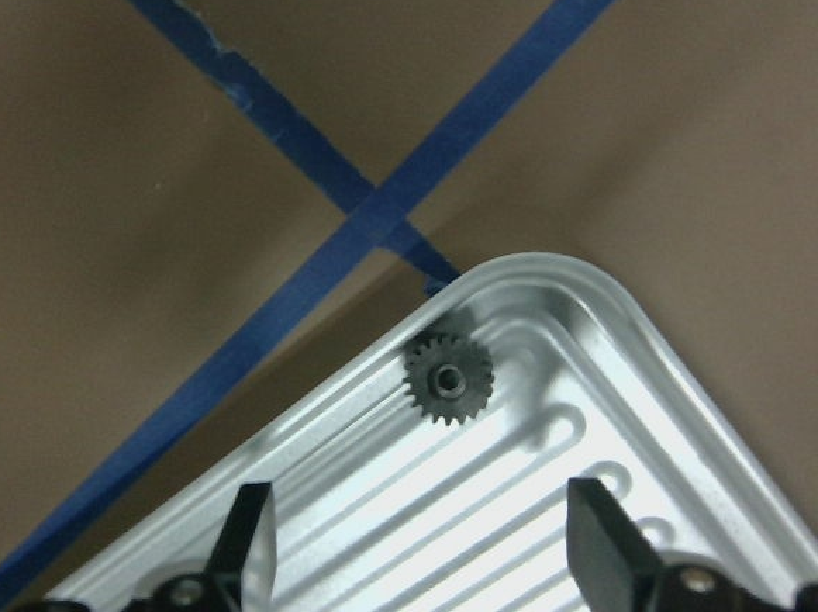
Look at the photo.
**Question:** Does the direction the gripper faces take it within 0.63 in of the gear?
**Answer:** No

